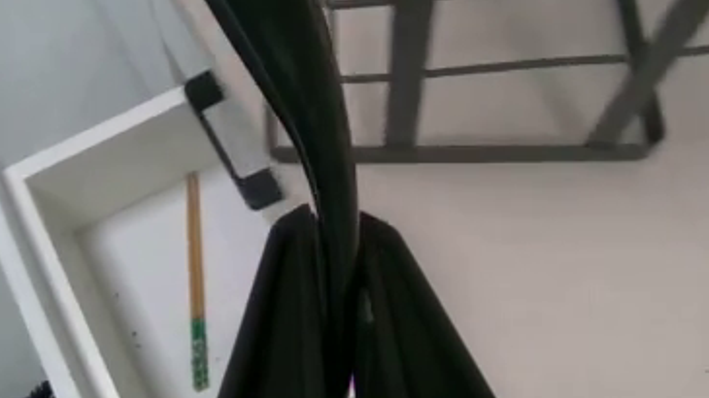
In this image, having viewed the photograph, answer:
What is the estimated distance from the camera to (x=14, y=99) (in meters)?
1.108

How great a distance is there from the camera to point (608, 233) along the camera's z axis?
0.826 feet

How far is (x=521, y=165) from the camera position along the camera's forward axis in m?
0.260

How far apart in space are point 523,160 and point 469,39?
5.9 centimetres

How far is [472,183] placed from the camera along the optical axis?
0.835 feet

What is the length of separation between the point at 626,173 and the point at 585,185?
18mm

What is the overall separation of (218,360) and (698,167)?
48.5 centimetres

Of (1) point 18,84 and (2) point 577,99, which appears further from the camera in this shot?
(1) point 18,84

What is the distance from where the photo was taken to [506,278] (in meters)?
0.241

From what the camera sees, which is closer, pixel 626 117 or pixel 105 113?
pixel 626 117

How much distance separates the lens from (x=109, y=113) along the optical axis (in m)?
1.093

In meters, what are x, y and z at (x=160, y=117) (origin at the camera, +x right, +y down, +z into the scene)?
(-0.185, -0.077, 0.590)

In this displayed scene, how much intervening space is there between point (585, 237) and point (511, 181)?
1.37 inches

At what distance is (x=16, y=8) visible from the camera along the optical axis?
1174 mm

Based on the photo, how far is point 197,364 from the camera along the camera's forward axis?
0.624 meters

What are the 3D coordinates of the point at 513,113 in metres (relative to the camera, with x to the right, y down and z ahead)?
(0.063, -0.034, 0.265)

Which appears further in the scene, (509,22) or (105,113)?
(105,113)
